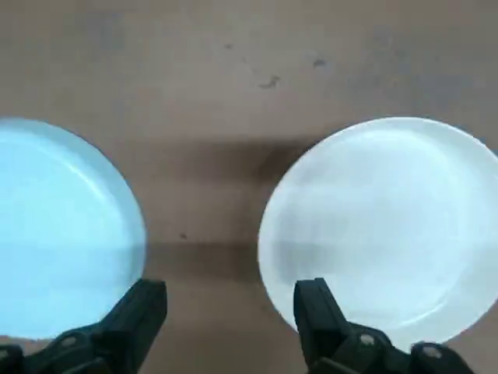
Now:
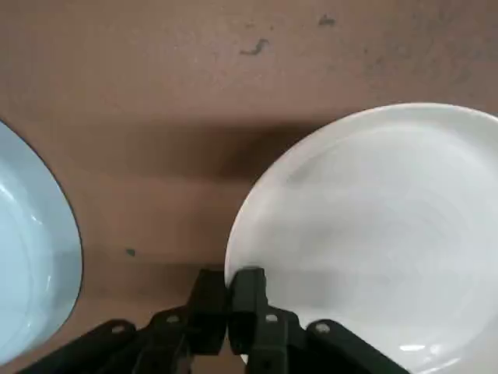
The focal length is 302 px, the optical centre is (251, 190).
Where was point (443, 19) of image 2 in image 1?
[401, 56]
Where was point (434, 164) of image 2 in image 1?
[405, 157]
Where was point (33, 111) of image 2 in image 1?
[113, 137]
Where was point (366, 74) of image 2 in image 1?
[350, 96]
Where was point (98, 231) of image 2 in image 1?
[159, 223]
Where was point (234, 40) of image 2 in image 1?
[255, 79]
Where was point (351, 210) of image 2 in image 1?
[347, 195]
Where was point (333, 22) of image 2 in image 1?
[323, 62]
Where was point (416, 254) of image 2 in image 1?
[399, 226]
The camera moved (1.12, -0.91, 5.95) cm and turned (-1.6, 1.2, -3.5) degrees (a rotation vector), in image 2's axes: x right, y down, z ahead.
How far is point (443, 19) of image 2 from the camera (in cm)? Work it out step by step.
Same point in image 1: (401, 56)
Lens distortion: small
Corrected for the turn = (401, 56) rotated by (1.6, -1.2, 3.5) degrees = (403, 57)
Shift in x = 403 − 443 = -40 px
Pixels from centre = 403 − 251 = 152 px
Depth = (focal length × move right − pixels from centre × move ahead) ÷ shift = (302 × 1.12 − 152 × 5.95) ÷ (-40) = (338.24 − 904.4) ÷ (-40) = -566.16 ÷ (-40) = 14.2 cm
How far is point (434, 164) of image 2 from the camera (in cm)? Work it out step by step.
Same point in image 1: (405, 157)
Lens distortion: small
Corrected for the turn = (405, 157) rotated by (1.6, -1.2, 3.5) degrees = (400, 158)
Shift in x = 400 − 434 = -34 px
Pixels from centre = 400 − 251 = 149 px
Depth = (focal length × move right − pixels from centre × move ahead) ÷ shift = (302 × 1.12 − 149 × 5.95) ÷ (-34) = (338.24 − 886.55) ÷ (-34) = -548.31 ÷ (-34) = 16.1 cm
